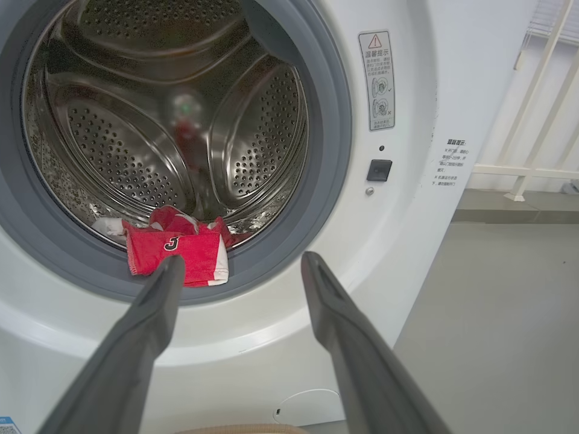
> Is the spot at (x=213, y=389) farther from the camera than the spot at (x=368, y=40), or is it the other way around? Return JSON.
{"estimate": "spot at (x=213, y=389)"}
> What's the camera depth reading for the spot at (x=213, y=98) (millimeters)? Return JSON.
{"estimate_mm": 556}
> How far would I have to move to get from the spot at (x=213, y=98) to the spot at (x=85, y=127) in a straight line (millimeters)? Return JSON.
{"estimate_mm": 252}
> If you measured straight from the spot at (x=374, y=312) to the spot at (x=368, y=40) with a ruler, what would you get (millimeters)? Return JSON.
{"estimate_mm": 295}
